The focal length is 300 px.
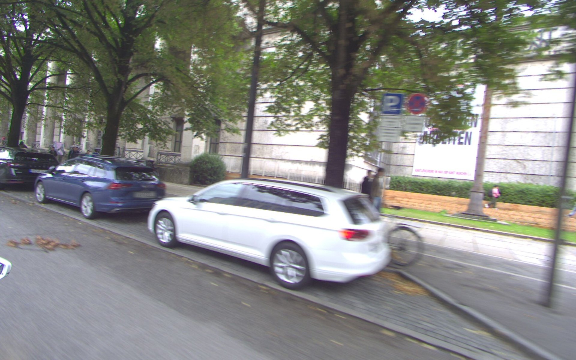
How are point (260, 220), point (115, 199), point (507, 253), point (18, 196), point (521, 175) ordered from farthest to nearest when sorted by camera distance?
point (521, 175) → point (18, 196) → point (507, 253) → point (115, 199) → point (260, 220)

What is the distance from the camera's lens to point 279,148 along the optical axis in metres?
23.2

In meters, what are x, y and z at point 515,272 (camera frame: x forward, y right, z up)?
(5.90, 4.52, -1.62)

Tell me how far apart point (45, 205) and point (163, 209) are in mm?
5579

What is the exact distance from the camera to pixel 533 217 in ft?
55.6

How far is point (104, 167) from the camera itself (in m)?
7.32

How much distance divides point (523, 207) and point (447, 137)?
1487cm

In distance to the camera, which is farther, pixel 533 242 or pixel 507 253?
pixel 533 242

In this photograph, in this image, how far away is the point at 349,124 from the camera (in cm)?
663

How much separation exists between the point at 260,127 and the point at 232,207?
2013 cm

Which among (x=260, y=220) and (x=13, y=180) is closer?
(x=260, y=220)

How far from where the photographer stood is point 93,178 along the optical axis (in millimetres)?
7389

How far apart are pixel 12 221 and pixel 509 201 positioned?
2442 centimetres

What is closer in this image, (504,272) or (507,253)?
(504,272)

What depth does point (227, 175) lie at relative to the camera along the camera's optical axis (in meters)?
22.9

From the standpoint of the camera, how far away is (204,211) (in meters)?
5.11

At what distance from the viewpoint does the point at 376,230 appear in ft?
13.7

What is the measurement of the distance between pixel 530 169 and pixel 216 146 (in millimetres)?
26309

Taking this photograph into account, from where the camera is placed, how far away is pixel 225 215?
4807mm

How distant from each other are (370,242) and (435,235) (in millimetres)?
7161

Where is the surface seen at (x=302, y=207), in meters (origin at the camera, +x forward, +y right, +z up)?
(4.17, 0.19, -0.26)

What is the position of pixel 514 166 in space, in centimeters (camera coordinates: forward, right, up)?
(2408, 1829, 167)

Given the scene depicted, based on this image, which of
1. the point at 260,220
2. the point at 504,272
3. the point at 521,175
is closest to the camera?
the point at 260,220
